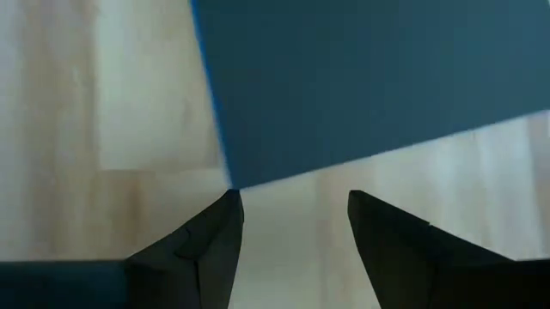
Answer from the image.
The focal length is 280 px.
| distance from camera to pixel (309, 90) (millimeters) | 135 |
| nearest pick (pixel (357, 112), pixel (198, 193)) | pixel (198, 193) |
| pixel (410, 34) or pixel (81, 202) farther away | pixel (410, 34) |
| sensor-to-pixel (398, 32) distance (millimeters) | 164 |
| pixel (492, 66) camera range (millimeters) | 199 |
